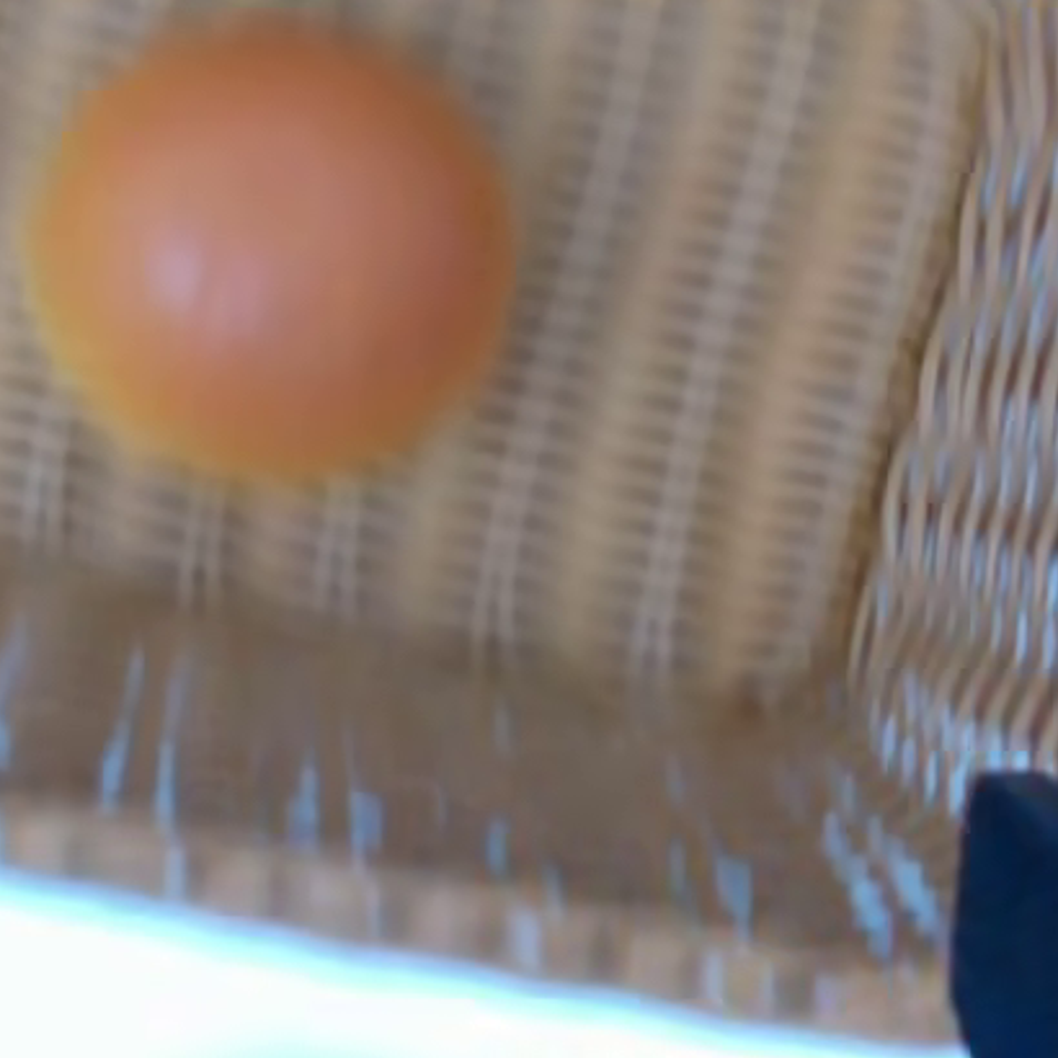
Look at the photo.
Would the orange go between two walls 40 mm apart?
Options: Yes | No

No

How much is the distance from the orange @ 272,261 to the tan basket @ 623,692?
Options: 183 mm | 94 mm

94 mm

